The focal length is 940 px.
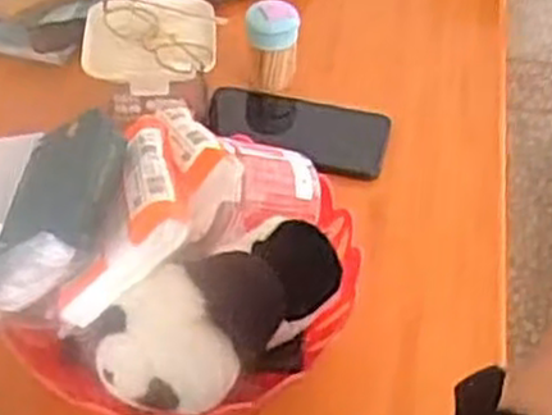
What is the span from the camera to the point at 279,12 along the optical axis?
82.8cm

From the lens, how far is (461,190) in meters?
0.826

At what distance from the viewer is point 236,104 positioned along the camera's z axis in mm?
854

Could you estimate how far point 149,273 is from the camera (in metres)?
0.548

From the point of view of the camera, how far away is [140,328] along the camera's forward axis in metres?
0.536

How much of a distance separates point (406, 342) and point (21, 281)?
273 millimetres

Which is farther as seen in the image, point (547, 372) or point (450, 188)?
point (450, 188)

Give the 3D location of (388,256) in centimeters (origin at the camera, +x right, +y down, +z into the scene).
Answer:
(8.9, 3.9, 74.4)

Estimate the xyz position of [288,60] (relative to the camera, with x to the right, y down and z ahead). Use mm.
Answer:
(12, -132, 845)

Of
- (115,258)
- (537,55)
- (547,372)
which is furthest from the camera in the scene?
(537,55)

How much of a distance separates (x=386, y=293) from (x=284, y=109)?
232 mm

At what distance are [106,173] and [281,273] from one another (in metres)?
0.125

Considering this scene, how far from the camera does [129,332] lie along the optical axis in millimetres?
535

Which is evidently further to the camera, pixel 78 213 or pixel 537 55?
pixel 537 55

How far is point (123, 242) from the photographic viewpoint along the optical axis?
1.811 ft

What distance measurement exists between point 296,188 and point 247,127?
0.775 feet

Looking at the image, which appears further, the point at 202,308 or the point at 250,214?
the point at 250,214

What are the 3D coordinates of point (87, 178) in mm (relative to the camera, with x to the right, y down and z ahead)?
(-116, -18, 581)

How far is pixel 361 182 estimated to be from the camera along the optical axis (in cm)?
77.9

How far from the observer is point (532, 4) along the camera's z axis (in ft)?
7.066

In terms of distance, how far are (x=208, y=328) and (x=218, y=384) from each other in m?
0.033

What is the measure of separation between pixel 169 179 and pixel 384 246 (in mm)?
241

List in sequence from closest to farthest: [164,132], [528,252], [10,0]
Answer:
[164,132] < [10,0] < [528,252]
